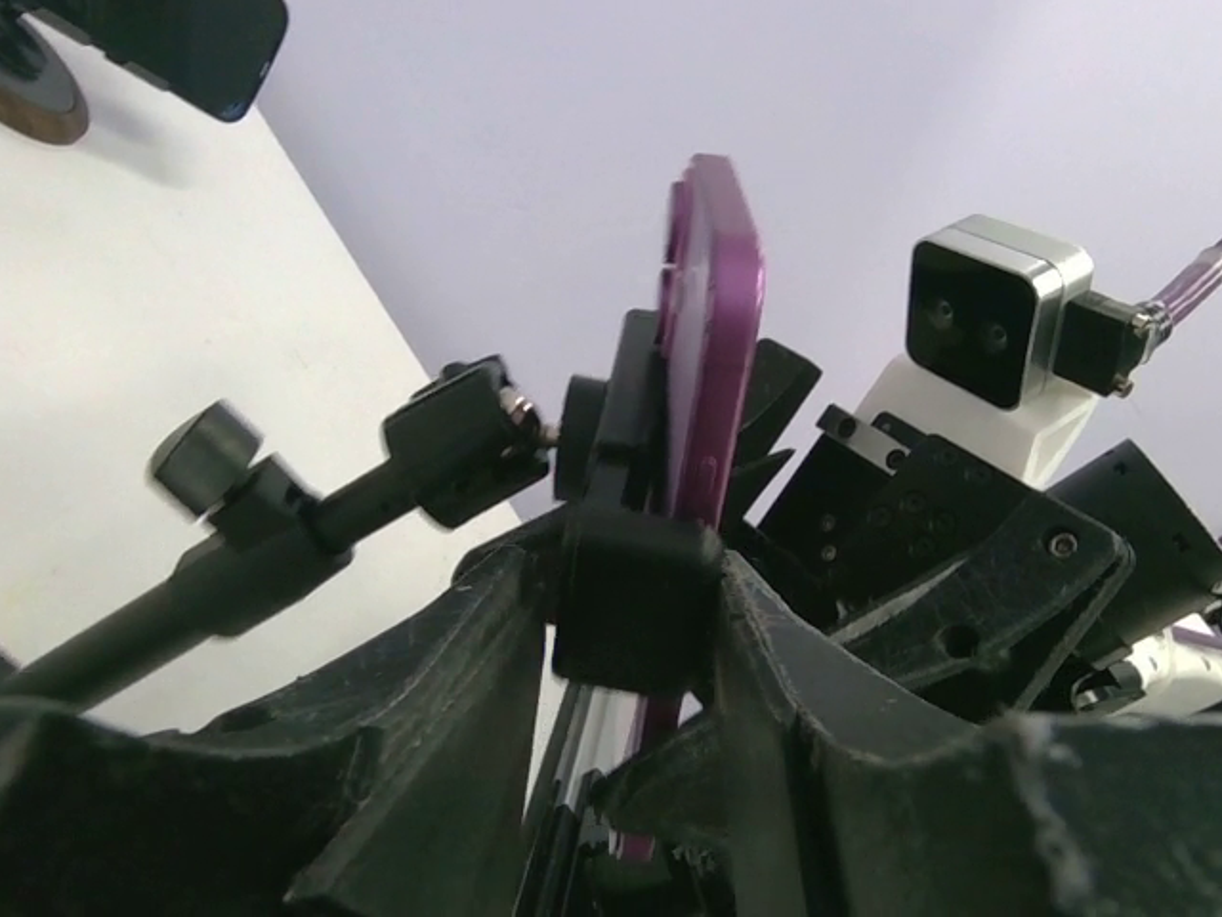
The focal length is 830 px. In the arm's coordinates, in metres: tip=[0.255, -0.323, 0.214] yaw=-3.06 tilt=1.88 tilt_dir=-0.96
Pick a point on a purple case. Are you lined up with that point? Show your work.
Purple case: pixel (713, 247)
Where the gripper would land if lowered straight down: (622, 559)
Gap right in the picture ≈ -0.039 m, ignoring height (the point only appears right of the landing spot because of the viewpoint)
Gap up in the picture ≈ -0.015 m, ignoring height (the point only appears above the landing spot because of the viewpoint)
Picture right, in the arm's axes = (cos(yaw), sin(yaw)) = (cos(-3.06), sin(-3.06)) = (-0.997, -0.082)
Picture up, in the arm's axes = (-sin(yaw), cos(yaw)) = (0.082, -0.997)
Move = gap right × picture right + gap up × picture up = -0.039 × (-0.997, -0.082) + (-0.015) × (0.082, -0.997) = (0.038, 0.018) m
Goal = tip + move = (0.255, -0.323) + (0.038, 0.018) = (0.293, -0.305) m
Distance to move = √(0.038² + 0.018²) = 0.042 m
Lined up (within 0.02 m)? 0.042 ≥ 0.02, so no
